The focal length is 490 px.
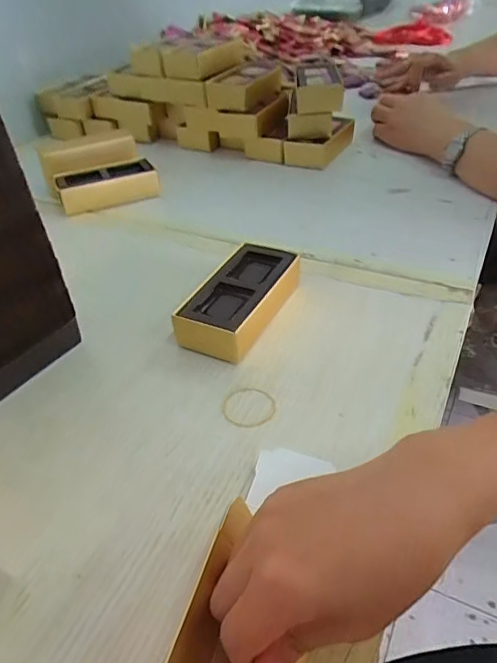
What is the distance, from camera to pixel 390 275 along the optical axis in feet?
1.435

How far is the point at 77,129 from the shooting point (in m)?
0.778

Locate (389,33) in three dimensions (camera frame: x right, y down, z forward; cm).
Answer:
(35.0, -74.0, 122.8)

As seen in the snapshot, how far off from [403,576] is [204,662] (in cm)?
9.0

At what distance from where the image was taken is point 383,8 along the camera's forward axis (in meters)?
1.688

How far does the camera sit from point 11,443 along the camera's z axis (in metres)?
0.313

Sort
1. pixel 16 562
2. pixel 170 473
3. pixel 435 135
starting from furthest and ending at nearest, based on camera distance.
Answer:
1. pixel 435 135
2. pixel 170 473
3. pixel 16 562

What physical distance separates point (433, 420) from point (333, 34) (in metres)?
1.145

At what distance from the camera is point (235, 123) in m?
0.645

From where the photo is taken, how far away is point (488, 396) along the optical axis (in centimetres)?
71.3

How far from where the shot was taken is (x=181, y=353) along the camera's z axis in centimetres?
37.0

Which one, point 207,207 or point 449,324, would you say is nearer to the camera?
point 449,324

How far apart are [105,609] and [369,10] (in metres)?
2.001

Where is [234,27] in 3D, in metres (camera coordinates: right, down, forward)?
(-0.031, -0.685, 1.111)

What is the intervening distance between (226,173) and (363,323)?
359 millimetres

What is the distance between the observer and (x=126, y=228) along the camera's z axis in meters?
0.544

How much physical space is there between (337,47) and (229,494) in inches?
44.69

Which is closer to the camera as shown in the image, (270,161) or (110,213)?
(110,213)

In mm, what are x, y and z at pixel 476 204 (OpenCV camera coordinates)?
(245, -136, 531)

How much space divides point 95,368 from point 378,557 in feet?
0.835

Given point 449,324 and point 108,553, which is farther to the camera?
point 449,324

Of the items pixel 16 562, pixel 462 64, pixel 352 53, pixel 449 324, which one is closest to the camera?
pixel 16 562

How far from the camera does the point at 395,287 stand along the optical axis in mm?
425
